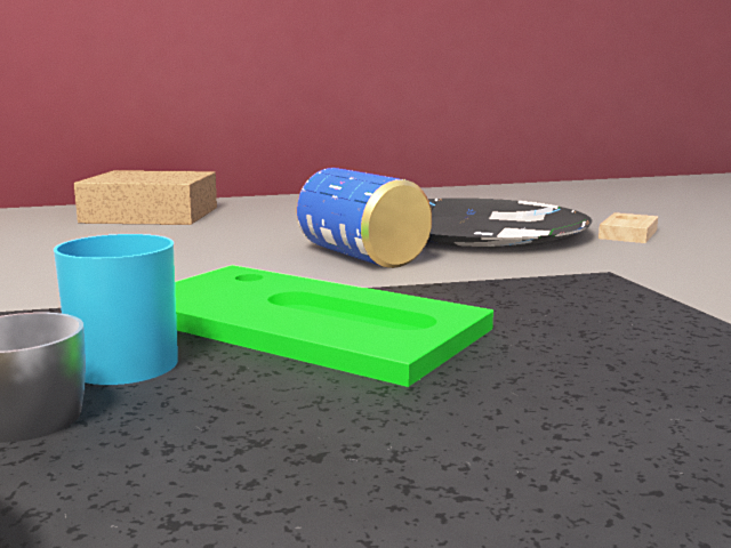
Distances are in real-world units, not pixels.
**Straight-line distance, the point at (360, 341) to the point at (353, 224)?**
21.3 centimeters

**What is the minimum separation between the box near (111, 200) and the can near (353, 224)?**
17.4 centimeters

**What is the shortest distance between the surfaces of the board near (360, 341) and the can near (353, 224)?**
7.8 centimeters

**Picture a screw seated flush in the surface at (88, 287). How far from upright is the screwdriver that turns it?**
89°

